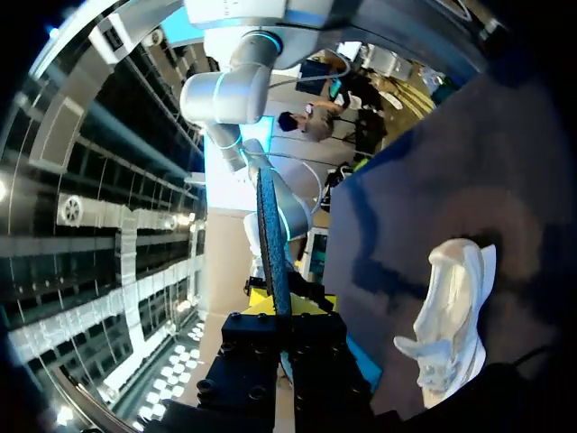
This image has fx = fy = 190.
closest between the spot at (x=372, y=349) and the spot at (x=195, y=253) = spot at (x=372, y=349)
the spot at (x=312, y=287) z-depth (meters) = 0.32
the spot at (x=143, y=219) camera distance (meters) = 4.21
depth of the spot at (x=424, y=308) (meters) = 0.20
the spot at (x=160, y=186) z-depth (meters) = 5.21
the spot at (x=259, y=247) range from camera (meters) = 0.46
